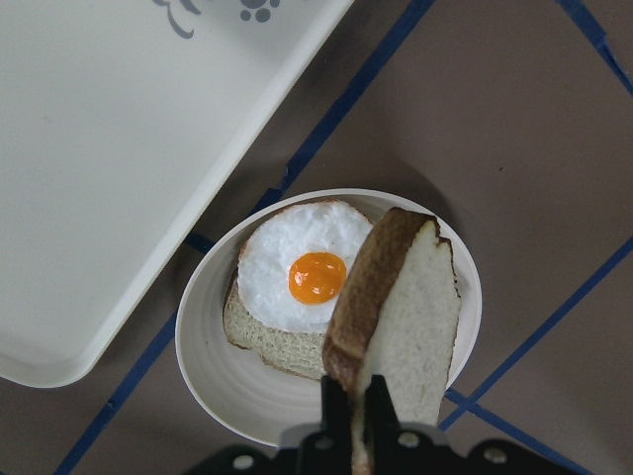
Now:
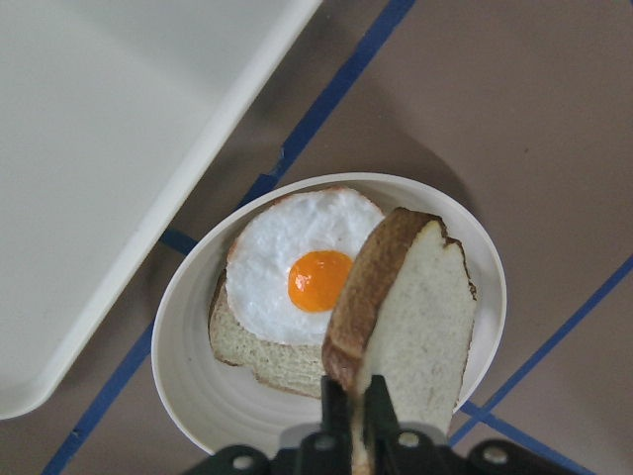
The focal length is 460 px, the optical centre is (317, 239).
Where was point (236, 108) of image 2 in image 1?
[248, 134]
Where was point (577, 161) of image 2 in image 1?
[548, 179]
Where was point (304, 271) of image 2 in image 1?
[301, 269]
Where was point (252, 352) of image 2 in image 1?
[259, 338]
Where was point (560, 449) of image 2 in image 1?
[545, 442]
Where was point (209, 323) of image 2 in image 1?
[223, 311]
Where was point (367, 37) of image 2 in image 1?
[357, 75]
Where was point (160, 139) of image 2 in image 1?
[186, 158]
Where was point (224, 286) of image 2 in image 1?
[235, 281]
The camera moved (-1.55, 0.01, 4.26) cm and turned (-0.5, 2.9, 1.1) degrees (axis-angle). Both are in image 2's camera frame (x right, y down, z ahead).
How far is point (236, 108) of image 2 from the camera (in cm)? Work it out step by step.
Match in image 1: (248, 134)
Lens distortion: small
Corrected for the turn = (248, 134) rotated by (0.5, -2.9, -1.1) degrees = (222, 130)
Parallax in y = 130 - 108 = 22 px
Pixels from centre = 130 - 239 = -109 px
Depth = (focal length * move down - pixels from centre * move ahead) / parallax = (460 * 0.01 - (-109) * 4.26) / 22 = (4.6 - (-464.34)) / 22 = 468.94 / 22 = 21.3 cm
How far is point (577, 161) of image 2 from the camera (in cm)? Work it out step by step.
Match in image 1: (548, 179)
Lens distortion: small
Corrected for the turn = (548, 179) rotated by (0.5, -2.9, -1.1) degrees = (519, 172)
Parallax in x = 519 - 577 = -58 px
Pixels from centre = 519 - 317 = 202 px
Depth = (focal length * move right - pixels from centre * move ahead) / parallax = (460 * (-1.55) - 202 * 4.26) / (-58) = (-713 - 860.52) / (-58) = -1573.52 / (-58) = 27.1 cm
